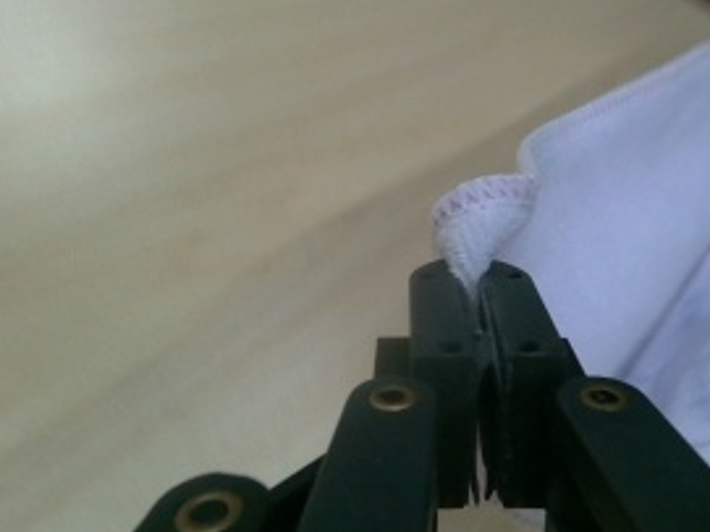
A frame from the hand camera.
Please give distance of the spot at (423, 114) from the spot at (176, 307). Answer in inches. 5.5
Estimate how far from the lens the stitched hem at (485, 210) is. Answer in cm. 12.0
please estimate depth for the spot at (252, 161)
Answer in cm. 20.8
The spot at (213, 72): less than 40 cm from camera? Yes.
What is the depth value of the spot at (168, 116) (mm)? 212
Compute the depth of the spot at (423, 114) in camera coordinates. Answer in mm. 248
